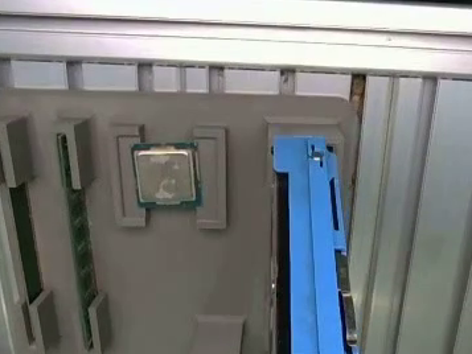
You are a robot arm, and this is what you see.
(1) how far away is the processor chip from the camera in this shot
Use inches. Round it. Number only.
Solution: 11
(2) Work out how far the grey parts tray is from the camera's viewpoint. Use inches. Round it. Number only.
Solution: 13
